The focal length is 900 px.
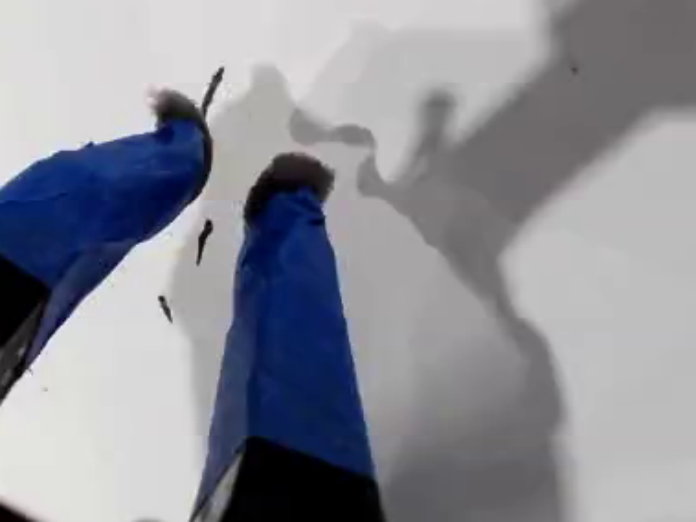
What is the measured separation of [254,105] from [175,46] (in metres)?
0.023

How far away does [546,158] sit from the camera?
16.4 centimetres

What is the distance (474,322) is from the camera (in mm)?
174

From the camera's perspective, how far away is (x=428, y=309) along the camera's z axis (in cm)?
17.7

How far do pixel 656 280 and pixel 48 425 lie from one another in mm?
146

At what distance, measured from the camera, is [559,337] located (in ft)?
0.552

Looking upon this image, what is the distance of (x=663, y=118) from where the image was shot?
15.5 cm

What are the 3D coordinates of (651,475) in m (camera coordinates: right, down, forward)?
(0.053, 0.038, 0.166)

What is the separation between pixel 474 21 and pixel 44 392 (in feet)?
0.446

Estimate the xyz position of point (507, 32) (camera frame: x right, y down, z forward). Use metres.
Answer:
(0.028, -0.040, 0.162)

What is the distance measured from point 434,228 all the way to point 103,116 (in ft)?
0.264

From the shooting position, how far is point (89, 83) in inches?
7.88

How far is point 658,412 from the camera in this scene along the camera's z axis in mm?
164

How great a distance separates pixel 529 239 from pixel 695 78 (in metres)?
0.037

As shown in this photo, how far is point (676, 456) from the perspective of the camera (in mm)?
164

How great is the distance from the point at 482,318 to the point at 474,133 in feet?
0.114

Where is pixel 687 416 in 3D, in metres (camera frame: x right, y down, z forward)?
(0.058, 0.027, 0.163)

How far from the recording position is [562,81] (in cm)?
16.0
